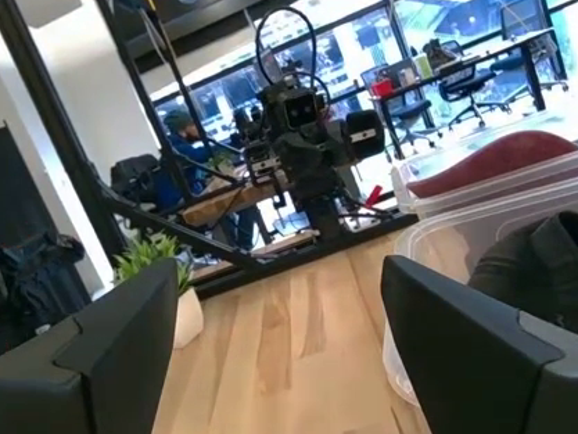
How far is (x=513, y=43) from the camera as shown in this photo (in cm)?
431.7

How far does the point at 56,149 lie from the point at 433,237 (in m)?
0.659

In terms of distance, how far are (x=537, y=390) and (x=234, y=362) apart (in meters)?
0.526

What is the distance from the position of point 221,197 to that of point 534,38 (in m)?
3.815

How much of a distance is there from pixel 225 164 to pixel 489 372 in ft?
8.229

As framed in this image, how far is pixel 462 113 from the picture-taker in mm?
4504

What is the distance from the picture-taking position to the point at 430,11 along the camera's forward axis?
4338 mm

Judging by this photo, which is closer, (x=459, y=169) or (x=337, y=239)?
(x=459, y=169)

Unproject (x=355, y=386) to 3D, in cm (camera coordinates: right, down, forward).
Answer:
(6.2, 15.9, 43.5)

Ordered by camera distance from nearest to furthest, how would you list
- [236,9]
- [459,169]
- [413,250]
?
[413,250] → [459,169] → [236,9]

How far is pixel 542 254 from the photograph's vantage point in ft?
0.956

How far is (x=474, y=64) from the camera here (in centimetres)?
440.1

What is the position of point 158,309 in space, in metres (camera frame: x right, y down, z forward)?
(-0.024, 0.017, 0.081)

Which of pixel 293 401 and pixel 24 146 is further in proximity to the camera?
pixel 24 146

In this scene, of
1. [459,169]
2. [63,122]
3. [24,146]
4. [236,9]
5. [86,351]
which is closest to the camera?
[86,351]

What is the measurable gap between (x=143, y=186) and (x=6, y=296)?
180.5 cm

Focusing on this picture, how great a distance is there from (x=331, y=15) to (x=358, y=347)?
443.2 centimetres

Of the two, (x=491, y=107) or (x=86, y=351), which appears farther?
(x=491, y=107)

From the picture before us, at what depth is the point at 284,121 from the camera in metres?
0.618

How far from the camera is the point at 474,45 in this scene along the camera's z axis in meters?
4.377

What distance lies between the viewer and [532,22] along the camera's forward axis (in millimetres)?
4290

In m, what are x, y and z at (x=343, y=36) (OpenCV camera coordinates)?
(0.523, -1.774, 4.456)

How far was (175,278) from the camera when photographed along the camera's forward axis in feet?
0.309
